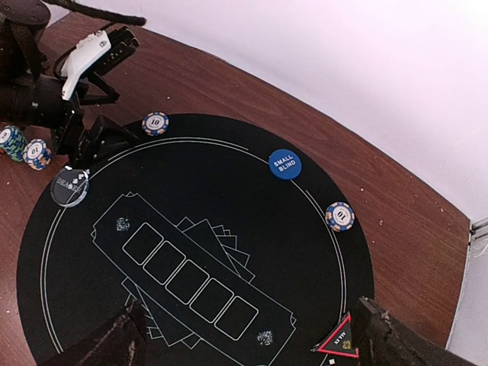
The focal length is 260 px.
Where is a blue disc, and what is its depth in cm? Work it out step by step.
Pixel: (285, 163)
Endpoints: (268, 164), (301, 164)
Size in the image = 301 − 268 = 33 px
True size ≈ 4.8 cm
Depth = focal length × true size / size in the image = 260 × 4.8 / 33 = 37.8 cm
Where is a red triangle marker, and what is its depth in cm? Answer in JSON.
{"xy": [338, 343], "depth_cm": 25.9}
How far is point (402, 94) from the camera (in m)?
0.33
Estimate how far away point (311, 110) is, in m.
0.43
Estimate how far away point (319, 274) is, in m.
0.30
